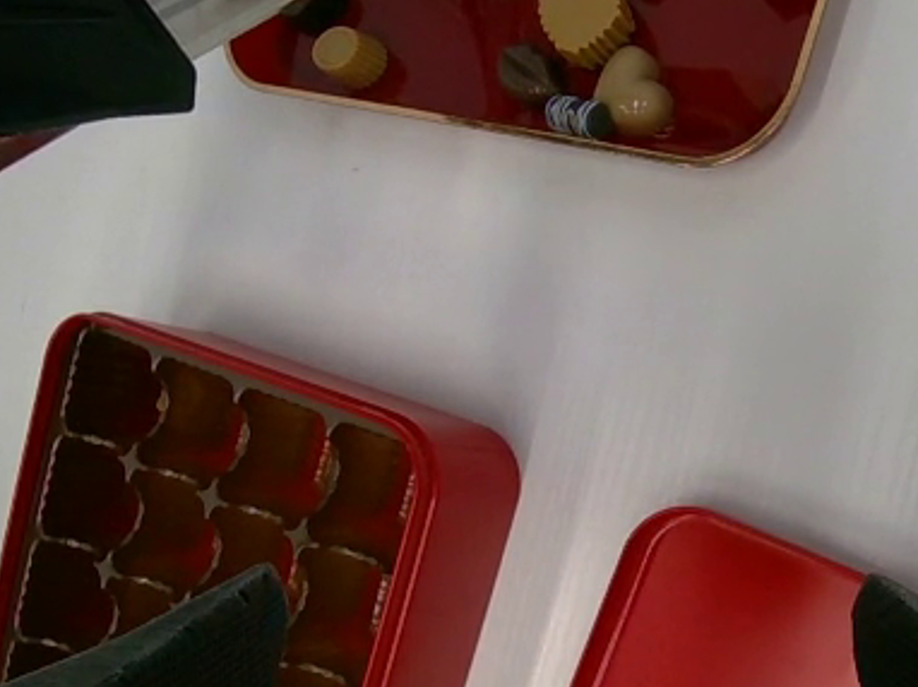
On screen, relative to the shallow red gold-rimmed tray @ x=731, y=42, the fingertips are lower.
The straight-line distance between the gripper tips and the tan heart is 213 millimetres.
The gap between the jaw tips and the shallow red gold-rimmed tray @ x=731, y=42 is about 227 millimetres.
